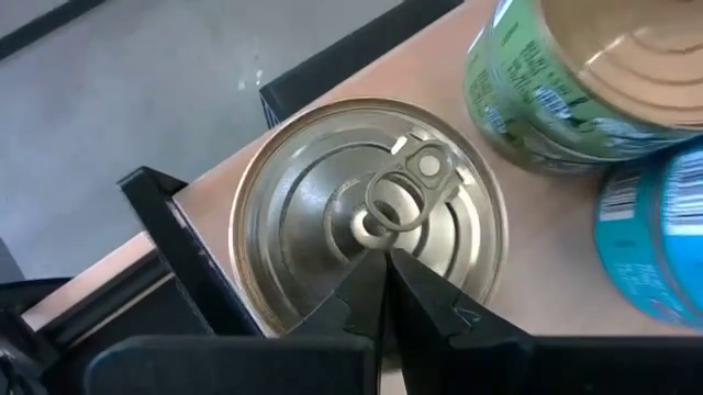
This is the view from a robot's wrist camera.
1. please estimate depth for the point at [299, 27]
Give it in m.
Approximately 1.199 meters.
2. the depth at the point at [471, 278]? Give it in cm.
Approximately 11.5 centimeters.
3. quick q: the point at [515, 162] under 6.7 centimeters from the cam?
Nope.
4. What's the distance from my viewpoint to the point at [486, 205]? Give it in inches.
Approximately 4.6 inches.
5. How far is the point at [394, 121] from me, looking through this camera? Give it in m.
Approximately 0.119 meters.
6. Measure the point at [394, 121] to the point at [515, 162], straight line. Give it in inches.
Approximately 2.7 inches.
